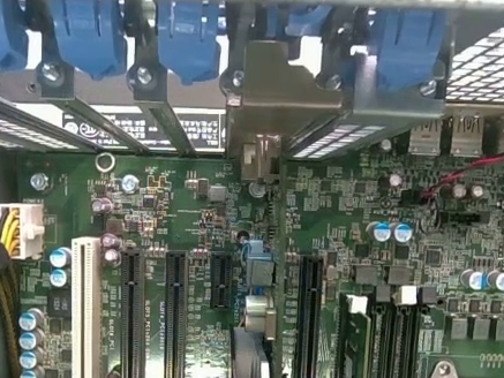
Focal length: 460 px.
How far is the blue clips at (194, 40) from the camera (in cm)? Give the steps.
Real size ~ 1.1 cm
Opposite edges: (158, 42), (215, 40)
Size in pixels = sqrt((215 - 158)**2 + (42 - 40)**2) = 57 px
Distance from the camera = focal length * real size / size in pixels = 460 * 1.1 / 57 = 8.9 cm
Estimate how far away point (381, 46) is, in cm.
8.5
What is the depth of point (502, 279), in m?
0.206
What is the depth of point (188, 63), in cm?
8.8
